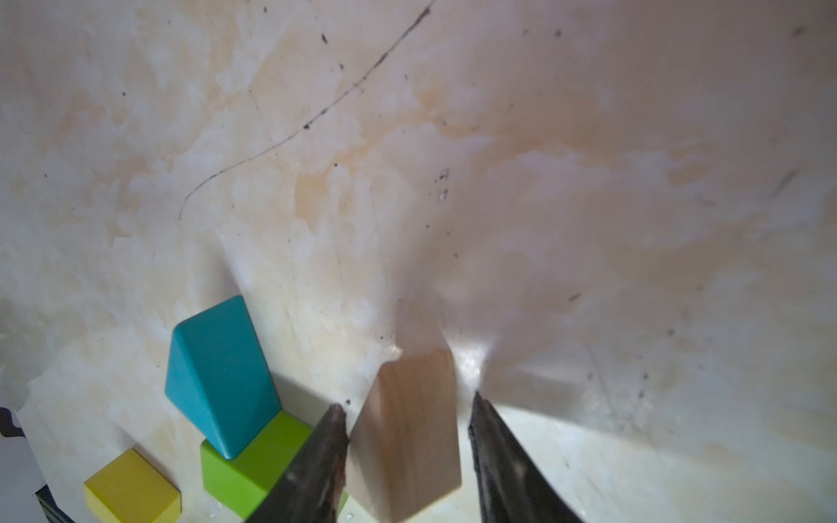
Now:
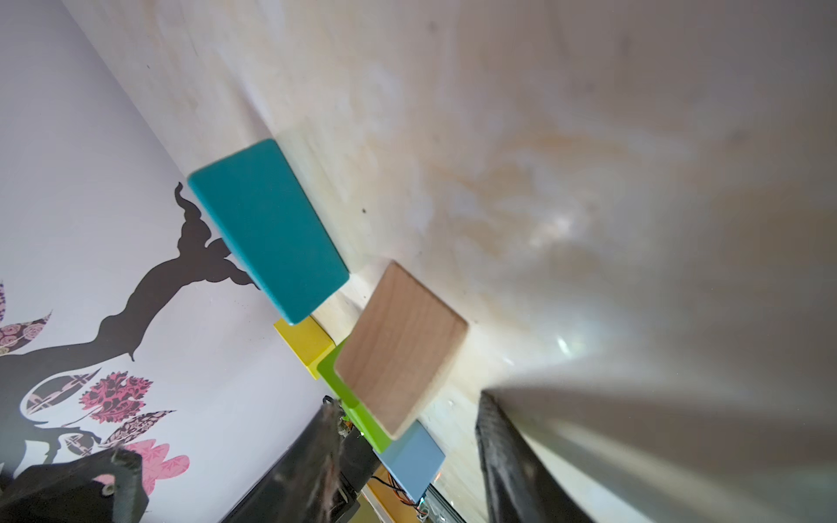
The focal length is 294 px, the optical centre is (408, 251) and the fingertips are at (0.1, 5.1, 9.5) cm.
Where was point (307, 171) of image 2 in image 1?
[271, 325]
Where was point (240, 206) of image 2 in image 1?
[211, 355]
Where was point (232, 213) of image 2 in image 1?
[204, 360]
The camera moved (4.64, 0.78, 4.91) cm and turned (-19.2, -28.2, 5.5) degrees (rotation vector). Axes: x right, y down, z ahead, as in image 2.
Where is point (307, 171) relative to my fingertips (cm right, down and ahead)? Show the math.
In image 1: (271, 325)
Lens distortion: small
Without the rotation = (271, 325) rotated by (19.2, 28.2, -5.5) degrees = (429, 226)
Shift in x = 429 - 307 = 122 px
Pixels from centre = 429 - 408 = 21 px
Depth = (focal length * move right - pixels from centre * move ahead) / shift = (294 * 4.64 - 21 * 4.91) / 122 = (1364.16 - 103.11) / 122 = 1261.05 / 122 = 10.3 cm
Right of the camera ≈ -3.5 cm
Down from the camera ≈ -2.6 cm
Offset = (right, down, depth) - fingertips = (-3.5, -2.6, 10.3) - (0.1, 5.1, 9.5) = (-3.6, -7.7, 0.8) cm
Would the fingertips close on that exact spot? no
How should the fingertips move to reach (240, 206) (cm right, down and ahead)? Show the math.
In image 1: (211, 355)
Lens distortion: small
Without the rotation = (211, 355) rotated by (19.2, 28.2, -5.5) degrees = (389, 251)
Shift in x = 389 - 240 = 149 px
Pixels from centre = 389 - 408 = -19 px
Depth = (focal length * move right - pixels from centre * move ahead) / shift = (294 * 4.64 - (-19) * 4.91) / 149 = (1364.16 - (-93.29)) / 149 = 1457.45 / 149 = 9.8 cm
Right of the camera = (x - centre x) * depth / focal length = (240 - 408) * 9.8 / 294 = -5.6 cm
Down from the camera = (y - centre y) * depth / focal length = (206 - 251) * 9.8 / 294 = -1.5 cm
Offset = (right, down, depth) - fingertips = (-5.6, -1.5, 9.8) - (0.1, 5.1, 9.5) = (-5.7, -6.6, 0.3) cm
Would the fingertips close on that exact spot? no
